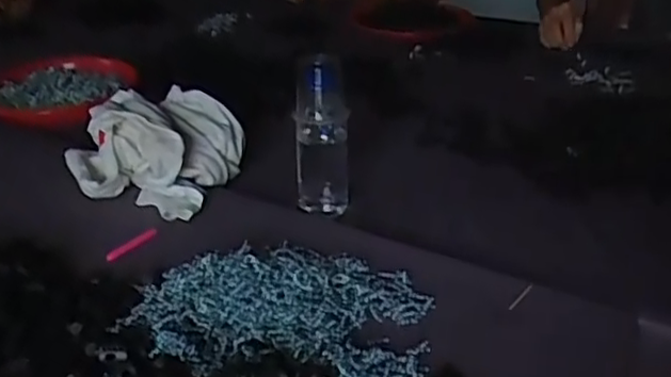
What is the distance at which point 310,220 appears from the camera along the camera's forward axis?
2.700 ft

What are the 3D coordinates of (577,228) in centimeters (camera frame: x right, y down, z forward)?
(27.0, 4.5, 80.3)

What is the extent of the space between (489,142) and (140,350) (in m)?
0.608

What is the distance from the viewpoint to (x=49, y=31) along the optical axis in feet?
5.202

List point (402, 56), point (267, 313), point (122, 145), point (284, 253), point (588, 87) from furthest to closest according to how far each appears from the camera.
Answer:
point (402, 56), point (588, 87), point (122, 145), point (284, 253), point (267, 313)

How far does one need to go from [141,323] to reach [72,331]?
0.195ft

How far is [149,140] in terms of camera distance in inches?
31.79

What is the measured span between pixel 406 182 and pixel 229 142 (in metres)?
0.230

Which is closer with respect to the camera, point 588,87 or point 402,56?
point 588,87

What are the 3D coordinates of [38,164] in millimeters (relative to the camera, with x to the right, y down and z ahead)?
(-375, -30, 897)

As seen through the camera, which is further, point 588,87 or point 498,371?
point 588,87

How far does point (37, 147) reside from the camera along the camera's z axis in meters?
0.946

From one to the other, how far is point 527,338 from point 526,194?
0.863 feet

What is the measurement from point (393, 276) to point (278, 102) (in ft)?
1.737

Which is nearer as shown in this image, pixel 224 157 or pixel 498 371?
pixel 498 371

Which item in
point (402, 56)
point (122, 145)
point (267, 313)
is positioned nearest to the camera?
point (267, 313)

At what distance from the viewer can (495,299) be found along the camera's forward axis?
2.196 ft

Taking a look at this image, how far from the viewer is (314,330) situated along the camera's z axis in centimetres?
61.3

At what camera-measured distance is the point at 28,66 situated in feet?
4.097

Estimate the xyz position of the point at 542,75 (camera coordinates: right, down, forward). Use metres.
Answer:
(0.366, -0.201, 1.267)

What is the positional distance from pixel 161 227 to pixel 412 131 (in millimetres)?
442

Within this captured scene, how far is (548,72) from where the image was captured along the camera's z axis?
128.6 cm

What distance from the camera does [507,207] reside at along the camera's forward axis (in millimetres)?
848
